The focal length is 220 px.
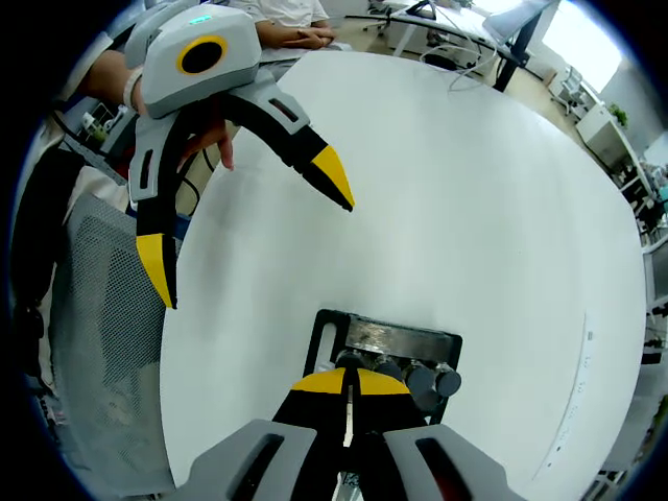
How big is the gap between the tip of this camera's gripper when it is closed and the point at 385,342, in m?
0.033

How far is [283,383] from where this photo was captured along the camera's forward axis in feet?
0.592

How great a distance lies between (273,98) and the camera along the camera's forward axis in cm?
12.1

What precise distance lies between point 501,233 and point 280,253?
247 mm

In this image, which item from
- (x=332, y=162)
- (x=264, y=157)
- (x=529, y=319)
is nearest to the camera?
(x=332, y=162)

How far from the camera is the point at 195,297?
0.658 ft

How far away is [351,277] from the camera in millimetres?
203

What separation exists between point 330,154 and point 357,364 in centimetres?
13.8

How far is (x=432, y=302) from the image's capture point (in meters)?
0.195

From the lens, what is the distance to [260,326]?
7.62 inches

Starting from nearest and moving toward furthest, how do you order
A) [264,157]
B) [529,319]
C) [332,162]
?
[332,162] → [529,319] → [264,157]

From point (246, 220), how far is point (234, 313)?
0.098 m

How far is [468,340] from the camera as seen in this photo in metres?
0.185

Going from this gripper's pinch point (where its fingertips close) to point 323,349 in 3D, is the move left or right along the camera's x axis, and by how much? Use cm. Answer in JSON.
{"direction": "left", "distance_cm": 2.3}

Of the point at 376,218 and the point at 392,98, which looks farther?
the point at 392,98

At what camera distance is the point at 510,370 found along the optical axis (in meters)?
0.174

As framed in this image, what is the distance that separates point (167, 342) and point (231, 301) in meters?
0.113

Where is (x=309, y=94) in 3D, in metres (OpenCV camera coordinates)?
(-0.056, -0.269, 0.271)

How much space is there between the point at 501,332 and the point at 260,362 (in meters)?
0.247

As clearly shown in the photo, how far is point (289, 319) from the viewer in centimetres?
19.5

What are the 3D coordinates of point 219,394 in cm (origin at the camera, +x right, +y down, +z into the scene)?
(-13.1, 13.6, 17.6)

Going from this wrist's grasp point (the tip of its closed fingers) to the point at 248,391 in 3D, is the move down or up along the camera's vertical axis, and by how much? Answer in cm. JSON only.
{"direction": "down", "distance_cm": 6.4}

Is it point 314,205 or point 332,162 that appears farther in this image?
point 314,205

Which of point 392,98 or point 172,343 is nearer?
point 172,343

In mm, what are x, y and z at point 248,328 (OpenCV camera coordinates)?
(-92, 61, 193)

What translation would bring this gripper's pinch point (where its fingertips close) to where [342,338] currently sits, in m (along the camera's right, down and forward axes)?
(-0.005, -0.004, 0.042)

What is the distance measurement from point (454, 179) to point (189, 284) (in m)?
0.330
